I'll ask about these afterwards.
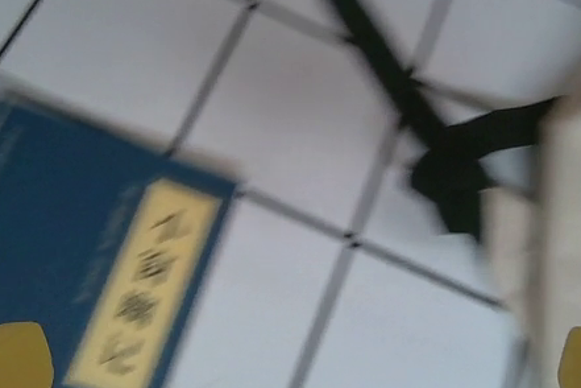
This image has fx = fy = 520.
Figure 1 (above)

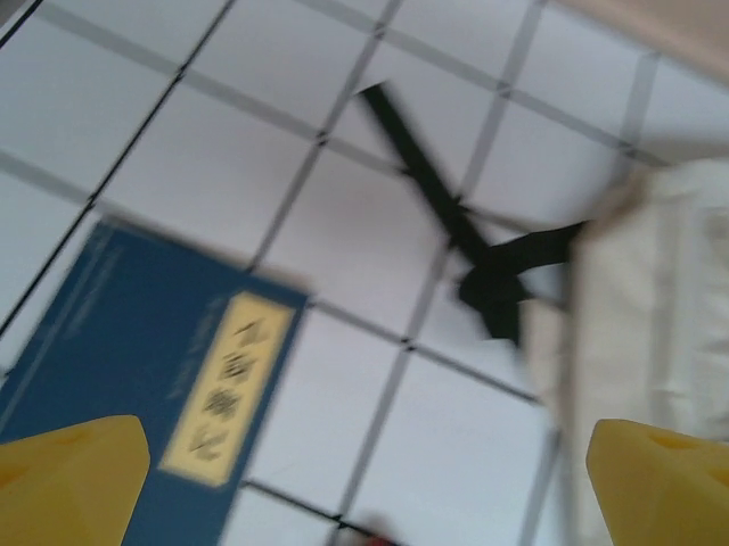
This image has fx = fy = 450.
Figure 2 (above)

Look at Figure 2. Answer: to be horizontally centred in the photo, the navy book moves right.
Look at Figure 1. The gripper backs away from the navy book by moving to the right.
